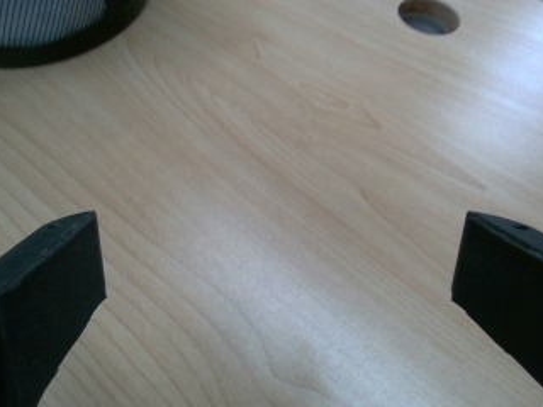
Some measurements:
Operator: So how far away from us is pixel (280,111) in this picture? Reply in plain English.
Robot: The camera is 244 mm from pixel (280,111).
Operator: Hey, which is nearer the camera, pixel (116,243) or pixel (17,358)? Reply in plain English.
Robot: Looks like pixel (17,358).
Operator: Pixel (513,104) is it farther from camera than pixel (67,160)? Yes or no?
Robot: Yes.
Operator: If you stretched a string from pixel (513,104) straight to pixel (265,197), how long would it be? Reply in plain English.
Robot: 191 mm or so.
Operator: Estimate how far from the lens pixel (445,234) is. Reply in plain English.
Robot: It's roughly 211 mm from the lens.
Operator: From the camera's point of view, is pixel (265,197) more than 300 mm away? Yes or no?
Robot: No.
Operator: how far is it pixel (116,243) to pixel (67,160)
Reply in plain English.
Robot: It comes to 65 mm.
